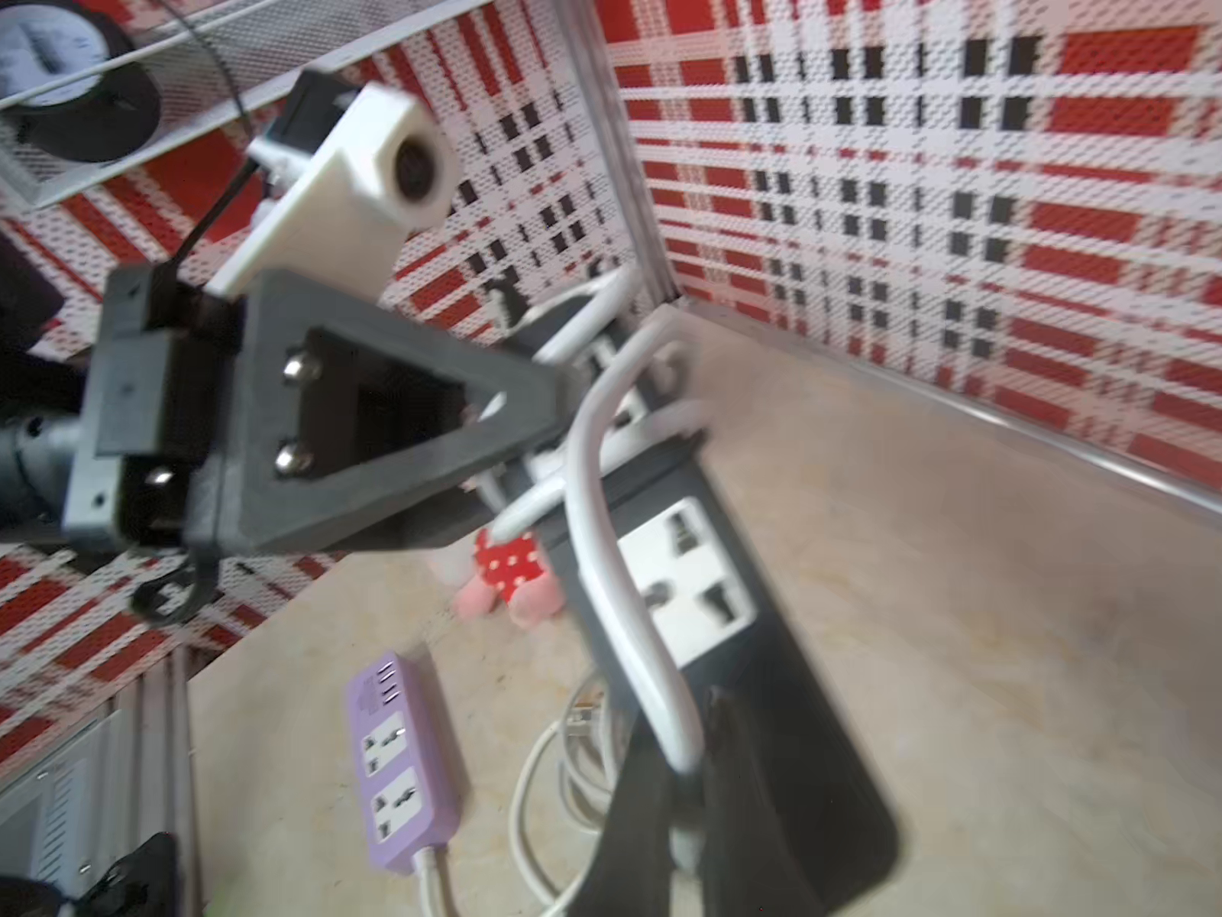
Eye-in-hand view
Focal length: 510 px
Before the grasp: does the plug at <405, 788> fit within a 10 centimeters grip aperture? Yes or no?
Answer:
Yes.
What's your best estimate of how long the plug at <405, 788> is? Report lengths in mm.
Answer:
~153 millimeters.
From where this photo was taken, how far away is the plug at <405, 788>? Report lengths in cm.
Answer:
~38.0 centimeters.
